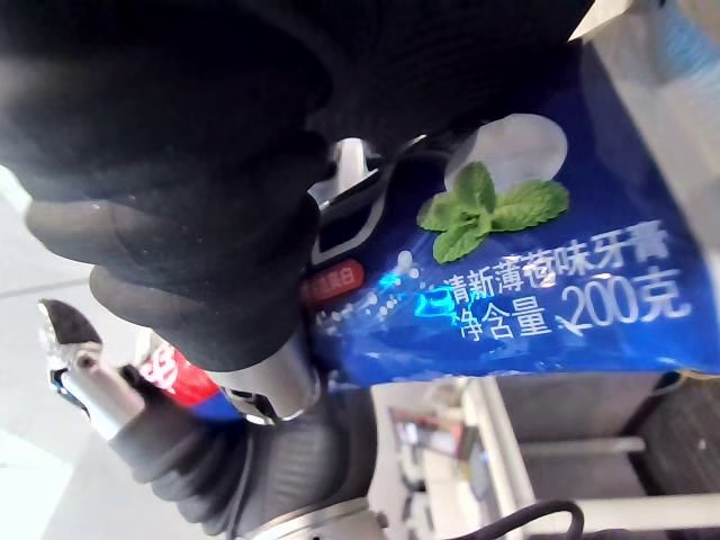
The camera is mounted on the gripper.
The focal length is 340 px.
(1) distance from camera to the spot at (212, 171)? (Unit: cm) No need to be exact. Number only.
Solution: 7
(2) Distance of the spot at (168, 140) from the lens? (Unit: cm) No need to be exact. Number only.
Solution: 6
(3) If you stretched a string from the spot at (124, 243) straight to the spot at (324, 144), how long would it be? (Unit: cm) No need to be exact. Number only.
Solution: 5
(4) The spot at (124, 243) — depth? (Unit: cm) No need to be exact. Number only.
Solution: 8
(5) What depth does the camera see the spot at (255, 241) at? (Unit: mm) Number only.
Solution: 70
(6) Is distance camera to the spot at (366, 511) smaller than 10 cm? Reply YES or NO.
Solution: NO
